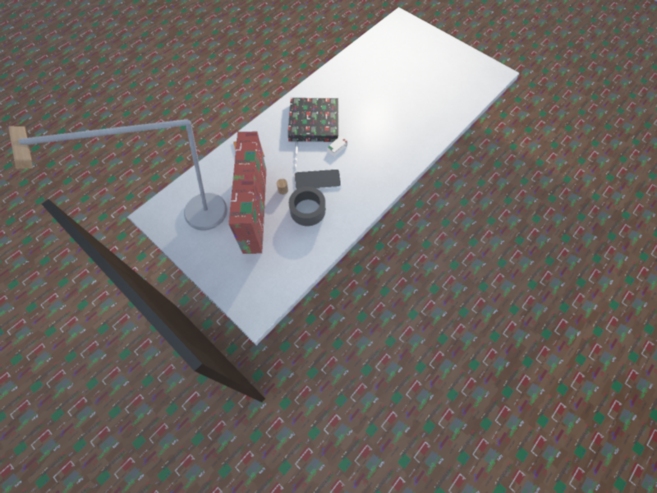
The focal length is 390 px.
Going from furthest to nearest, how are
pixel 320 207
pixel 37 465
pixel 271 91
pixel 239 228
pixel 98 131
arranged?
pixel 271 91
pixel 37 465
pixel 320 207
pixel 239 228
pixel 98 131

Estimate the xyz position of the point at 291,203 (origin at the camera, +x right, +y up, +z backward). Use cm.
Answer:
(-10.8, 12.5, -113.4)

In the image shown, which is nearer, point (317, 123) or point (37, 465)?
point (317, 123)

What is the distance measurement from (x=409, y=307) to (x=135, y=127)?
51.23 inches

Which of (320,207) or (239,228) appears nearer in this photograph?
(239,228)

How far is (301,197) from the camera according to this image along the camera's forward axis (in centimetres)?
117.6

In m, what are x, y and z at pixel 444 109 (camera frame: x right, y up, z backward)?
(0.401, 0.472, -1.353)

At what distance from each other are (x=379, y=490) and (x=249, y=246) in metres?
1.045

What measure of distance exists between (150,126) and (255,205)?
309 mm

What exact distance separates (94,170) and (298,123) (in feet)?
4.485

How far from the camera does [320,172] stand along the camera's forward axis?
4.031ft

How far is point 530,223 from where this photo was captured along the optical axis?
6.301 ft

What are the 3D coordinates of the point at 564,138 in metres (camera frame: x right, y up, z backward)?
(1.293, 0.591, -2.148)

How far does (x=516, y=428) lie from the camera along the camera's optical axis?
60.16 inches

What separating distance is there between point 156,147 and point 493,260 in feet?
6.004

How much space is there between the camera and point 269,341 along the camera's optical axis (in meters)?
1.674

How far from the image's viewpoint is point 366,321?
1.710 metres

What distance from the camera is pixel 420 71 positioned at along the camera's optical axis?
1.432 metres

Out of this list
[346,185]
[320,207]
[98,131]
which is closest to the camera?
[98,131]

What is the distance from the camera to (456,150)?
6.928 feet

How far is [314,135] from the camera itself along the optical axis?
1263 mm

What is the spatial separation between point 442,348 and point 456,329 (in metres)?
0.107

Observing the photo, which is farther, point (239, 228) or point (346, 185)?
point (346, 185)
